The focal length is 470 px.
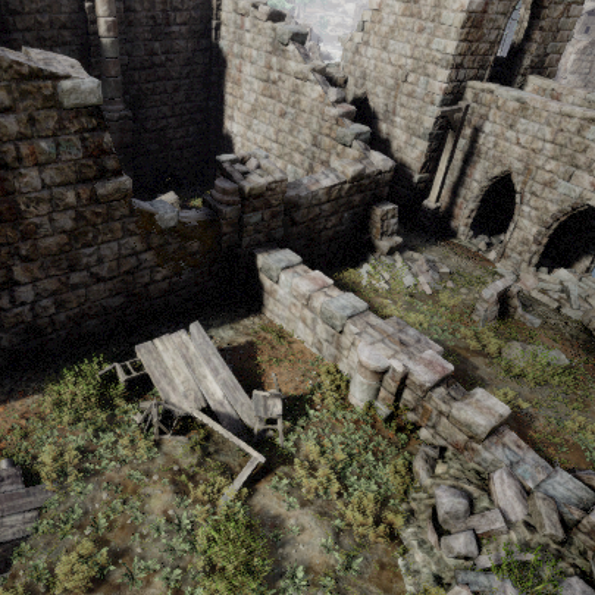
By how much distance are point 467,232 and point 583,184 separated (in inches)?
183

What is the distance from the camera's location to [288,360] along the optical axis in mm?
11014

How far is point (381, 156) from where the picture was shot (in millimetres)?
14762

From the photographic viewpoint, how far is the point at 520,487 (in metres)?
8.04

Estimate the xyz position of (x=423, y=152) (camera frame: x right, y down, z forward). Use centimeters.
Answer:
(470, -553, 1856)

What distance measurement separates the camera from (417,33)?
17616 millimetres

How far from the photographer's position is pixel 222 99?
64.2 feet

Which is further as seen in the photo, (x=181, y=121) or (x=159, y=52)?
(x=181, y=121)

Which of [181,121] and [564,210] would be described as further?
[181,121]

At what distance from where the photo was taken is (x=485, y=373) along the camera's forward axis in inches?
455

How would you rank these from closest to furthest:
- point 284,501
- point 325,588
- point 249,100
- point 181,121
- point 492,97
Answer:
point 325,588 < point 284,501 < point 492,97 < point 249,100 < point 181,121

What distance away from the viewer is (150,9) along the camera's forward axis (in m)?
16.6

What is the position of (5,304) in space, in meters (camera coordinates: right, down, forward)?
(-5.96, 0.15, 8.98)

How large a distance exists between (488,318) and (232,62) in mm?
13467

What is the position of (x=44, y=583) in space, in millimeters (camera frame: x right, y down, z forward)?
(-3615, 4092, 6334)

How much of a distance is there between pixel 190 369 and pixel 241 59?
1351 centimetres

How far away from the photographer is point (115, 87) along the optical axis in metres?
16.5

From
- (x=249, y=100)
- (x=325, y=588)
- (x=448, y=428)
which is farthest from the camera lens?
(x=249, y=100)

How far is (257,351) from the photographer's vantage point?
11334 mm

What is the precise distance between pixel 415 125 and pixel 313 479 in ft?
48.9

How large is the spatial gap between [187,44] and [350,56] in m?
7.09

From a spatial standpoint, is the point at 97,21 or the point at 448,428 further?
the point at 97,21

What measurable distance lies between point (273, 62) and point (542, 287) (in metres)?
11.8
